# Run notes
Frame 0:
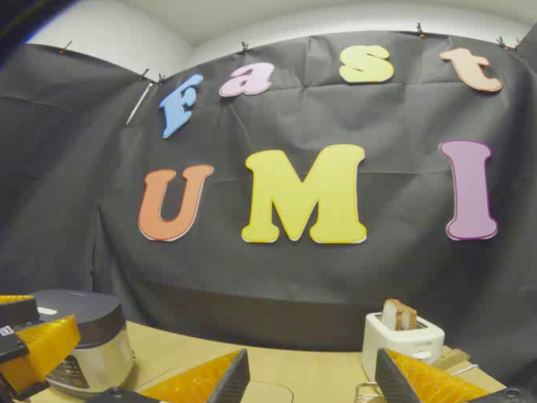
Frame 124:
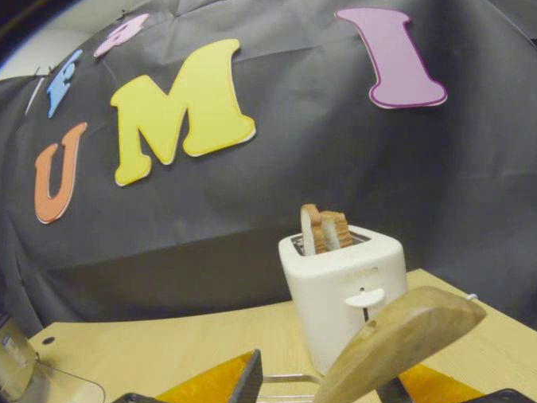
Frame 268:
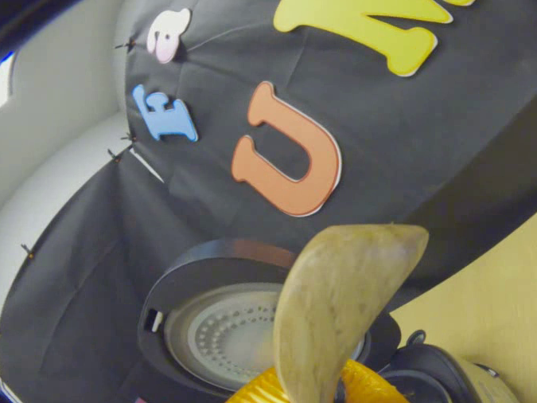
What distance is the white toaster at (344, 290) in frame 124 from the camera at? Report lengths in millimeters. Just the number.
217
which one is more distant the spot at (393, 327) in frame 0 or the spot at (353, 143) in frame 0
spot at (353, 143) in frame 0
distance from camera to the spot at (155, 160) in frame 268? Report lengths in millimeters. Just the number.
928
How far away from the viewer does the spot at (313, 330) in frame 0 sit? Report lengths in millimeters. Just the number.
609
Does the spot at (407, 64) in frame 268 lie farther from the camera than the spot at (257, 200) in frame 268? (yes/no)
No
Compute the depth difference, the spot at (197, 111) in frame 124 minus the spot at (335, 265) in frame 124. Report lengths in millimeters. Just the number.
265
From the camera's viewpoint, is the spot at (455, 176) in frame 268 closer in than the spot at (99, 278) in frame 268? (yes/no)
Yes
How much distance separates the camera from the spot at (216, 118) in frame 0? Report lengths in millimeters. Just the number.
949
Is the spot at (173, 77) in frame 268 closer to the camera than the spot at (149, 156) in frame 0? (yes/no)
Yes
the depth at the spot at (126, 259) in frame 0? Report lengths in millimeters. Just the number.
832
